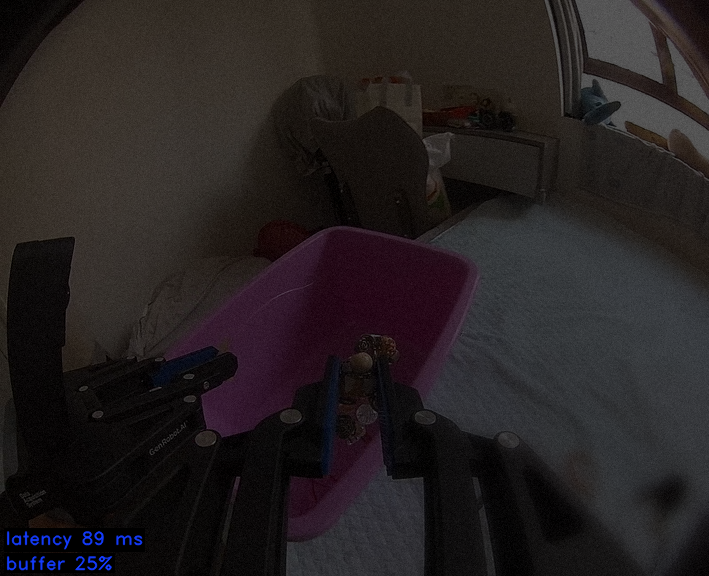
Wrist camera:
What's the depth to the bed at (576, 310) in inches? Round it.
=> about 18 inches
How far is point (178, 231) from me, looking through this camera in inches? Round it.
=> about 37 inches
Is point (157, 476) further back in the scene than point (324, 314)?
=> no
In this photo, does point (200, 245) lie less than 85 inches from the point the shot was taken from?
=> yes
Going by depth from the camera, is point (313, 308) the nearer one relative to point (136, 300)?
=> yes
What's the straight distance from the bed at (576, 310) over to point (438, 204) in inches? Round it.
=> about 23 inches
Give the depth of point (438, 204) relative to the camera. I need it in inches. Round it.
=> about 34 inches
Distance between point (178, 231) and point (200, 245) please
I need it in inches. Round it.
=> about 5 inches
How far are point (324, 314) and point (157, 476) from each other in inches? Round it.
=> about 17 inches
